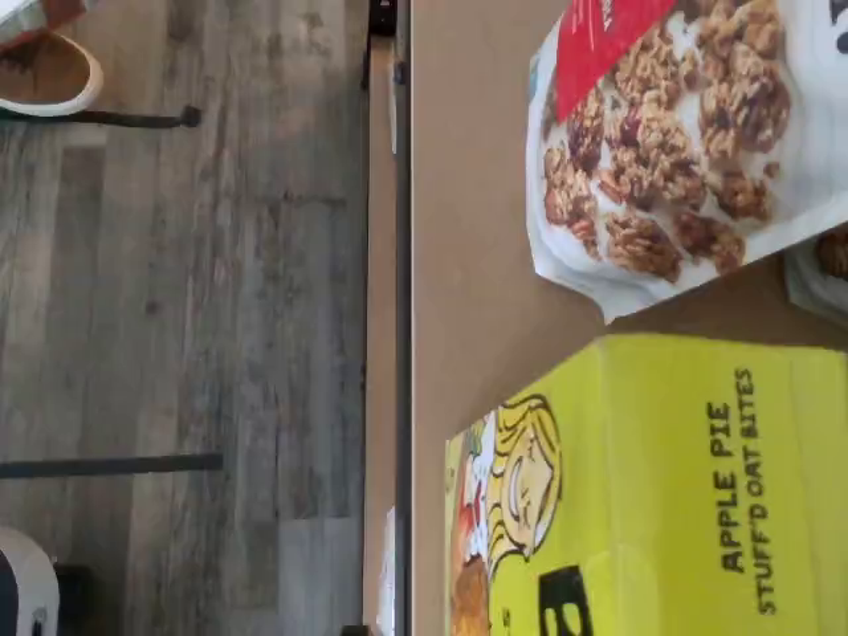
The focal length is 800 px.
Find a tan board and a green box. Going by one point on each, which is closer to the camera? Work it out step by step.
Tan board: pixel (477, 265), depth ≈ 30.8 cm
Green box: pixel (663, 490), depth ≈ 13.6 cm
Comparison: 13.6 < 30.8
Closer to the camera: green box
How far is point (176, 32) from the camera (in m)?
1.131
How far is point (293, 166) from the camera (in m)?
1.092
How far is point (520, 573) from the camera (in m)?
0.176
